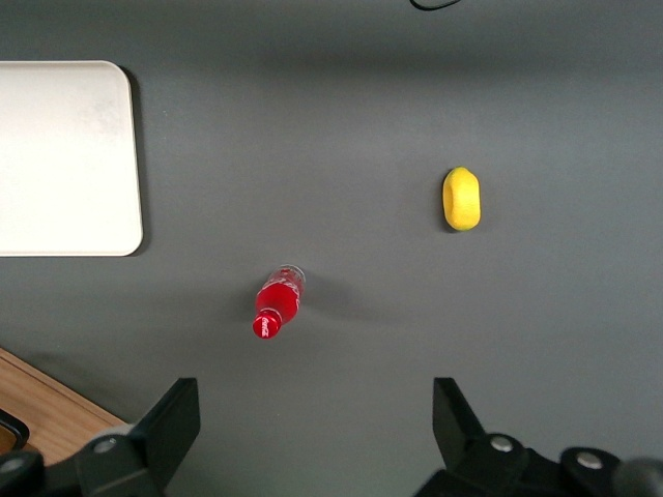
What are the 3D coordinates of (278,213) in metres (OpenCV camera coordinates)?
(-0.084, -0.051, 0.579)

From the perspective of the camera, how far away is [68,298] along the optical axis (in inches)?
23.73

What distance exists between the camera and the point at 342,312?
1.980 feet

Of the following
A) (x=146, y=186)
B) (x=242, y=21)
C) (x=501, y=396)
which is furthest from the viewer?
(x=501, y=396)

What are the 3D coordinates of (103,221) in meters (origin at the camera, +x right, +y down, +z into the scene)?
(-0.342, -0.041, 0.581)

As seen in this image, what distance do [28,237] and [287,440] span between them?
0.502 m

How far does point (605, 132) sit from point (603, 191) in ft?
0.272

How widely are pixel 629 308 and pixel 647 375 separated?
0.118m

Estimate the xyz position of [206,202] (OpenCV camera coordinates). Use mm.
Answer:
(-188, -67, 577)

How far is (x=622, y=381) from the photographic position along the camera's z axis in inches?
24.48

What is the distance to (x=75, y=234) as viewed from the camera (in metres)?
0.584

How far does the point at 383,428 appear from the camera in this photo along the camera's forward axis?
2.088 feet

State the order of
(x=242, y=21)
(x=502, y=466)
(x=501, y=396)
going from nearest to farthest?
(x=502, y=466), (x=242, y=21), (x=501, y=396)

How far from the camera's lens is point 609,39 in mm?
538

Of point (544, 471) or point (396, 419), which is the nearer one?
point (544, 471)

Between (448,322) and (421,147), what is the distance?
26.3cm

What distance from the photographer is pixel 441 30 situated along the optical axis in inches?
21.10

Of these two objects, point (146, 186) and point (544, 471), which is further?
point (146, 186)

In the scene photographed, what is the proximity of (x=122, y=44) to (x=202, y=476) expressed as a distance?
0.672 m

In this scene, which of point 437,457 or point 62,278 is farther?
point 437,457

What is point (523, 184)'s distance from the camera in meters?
0.570

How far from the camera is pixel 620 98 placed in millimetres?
550

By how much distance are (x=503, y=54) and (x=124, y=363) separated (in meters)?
0.721
